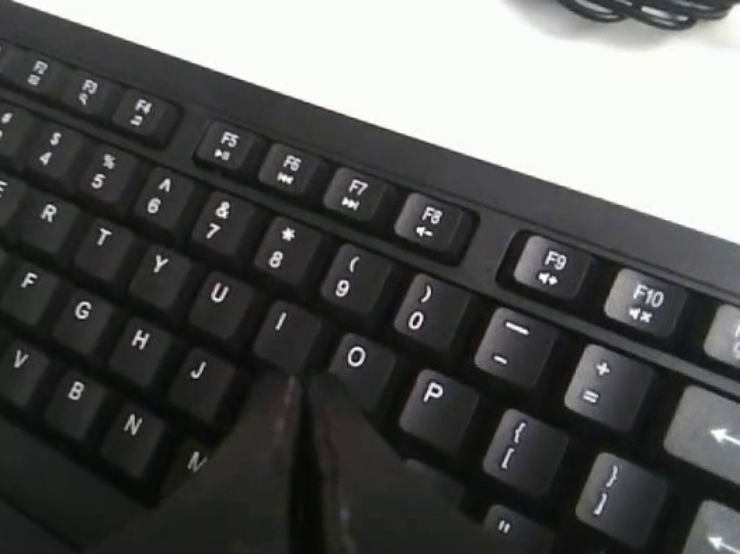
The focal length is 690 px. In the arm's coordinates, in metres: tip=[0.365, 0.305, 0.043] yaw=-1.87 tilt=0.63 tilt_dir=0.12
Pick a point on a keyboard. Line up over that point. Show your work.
Keyboard: pixel (100, 227)
Where the gripper would land: (343, 451)
Gap right in the image ≈ -0.067 m
Gap up in the image ≈ 0.056 m
Image right, in the arm's axes = (cos(yaw), sin(yaw)) = (cos(-1.87), sin(-1.87)) = (-0.295, -0.956)
Image up, in the arm's axes = (-sin(yaw), cos(yaw)) = (0.956, -0.295)
Move = gap right × image right + gap up × image up = -0.067 × (-0.295, -0.956) + 0.056 × (0.956, -0.295) = (0.073, 0.048) m
New position = tip + move = (0.365, 0.305) + (0.073, 0.048) = (0.438, 0.353) m
Distance to move = √(0.073² + 0.048²) = 0.087 m
Lined up to begin with (within 0.02 m)? 0.087 ≥ 0.02, so no
